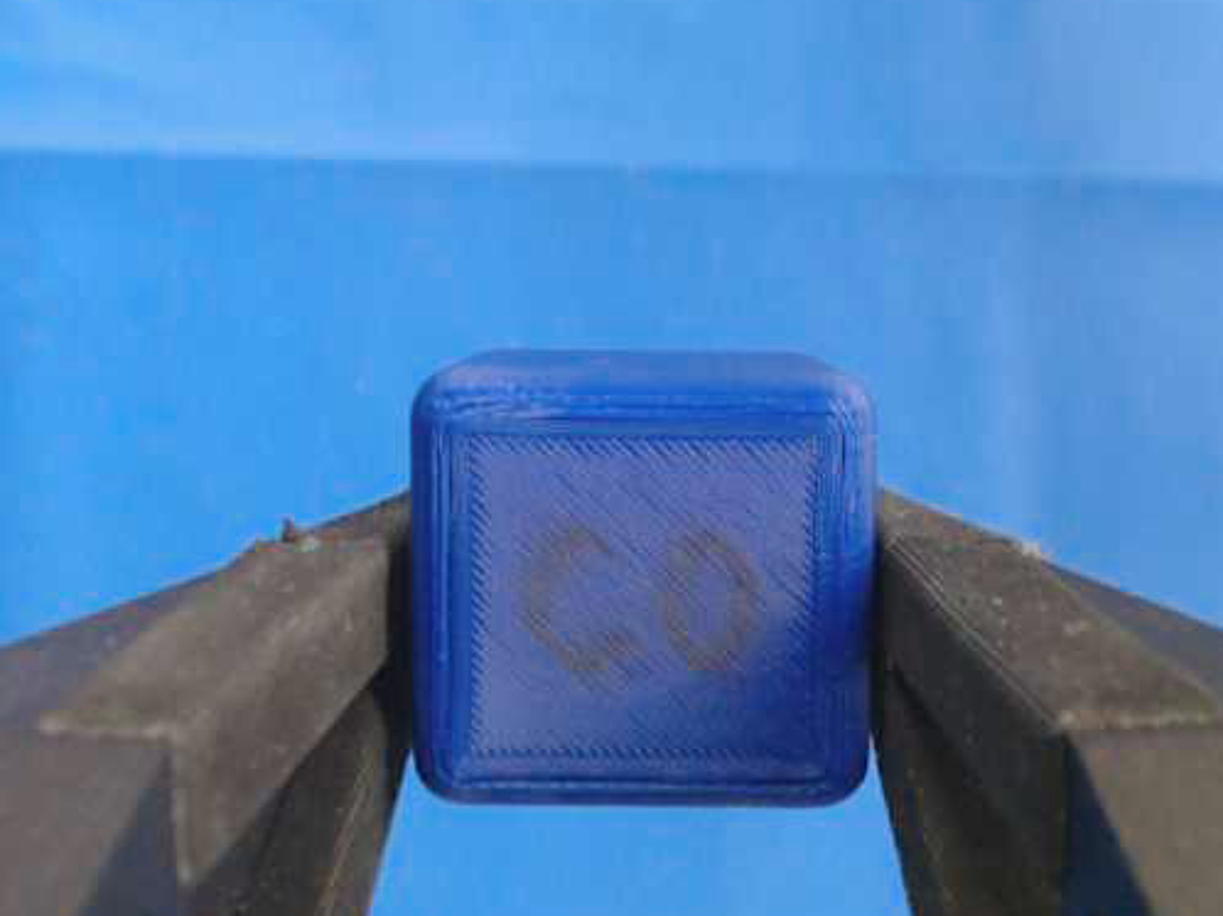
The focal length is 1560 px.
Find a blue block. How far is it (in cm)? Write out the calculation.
Position in the image: (642, 580)
Opposite edges: (414, 577), (871, 580)
Size in pixels = √((871 - 414)² + (580 - 577)²) = 457 px
Physical size ≈ 4.1 cm
Depth = focal length × physical size / size in pixels = 1560 × 4.1 / 457 = 14.0 cm
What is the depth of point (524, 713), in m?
0.14
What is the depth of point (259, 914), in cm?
12.7
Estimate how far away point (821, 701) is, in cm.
13.8
